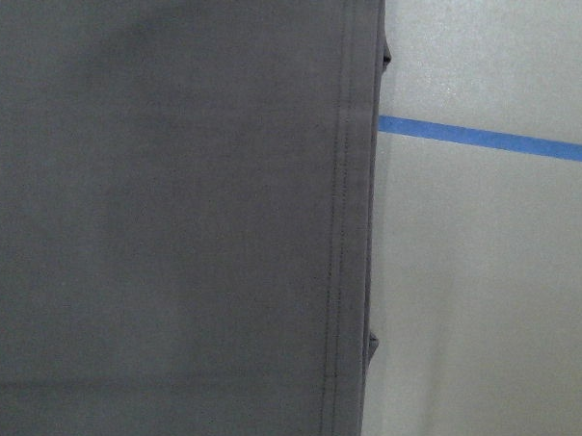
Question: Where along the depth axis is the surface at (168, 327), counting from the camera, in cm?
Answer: 25.6 cm.

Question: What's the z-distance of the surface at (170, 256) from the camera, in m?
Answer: 0.259 m.

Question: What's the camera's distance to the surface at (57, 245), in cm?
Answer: 26.4 cm.

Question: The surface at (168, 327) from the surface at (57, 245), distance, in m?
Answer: 0.082 m.

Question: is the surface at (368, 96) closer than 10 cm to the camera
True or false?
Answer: False.

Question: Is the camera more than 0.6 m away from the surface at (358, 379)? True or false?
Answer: False.

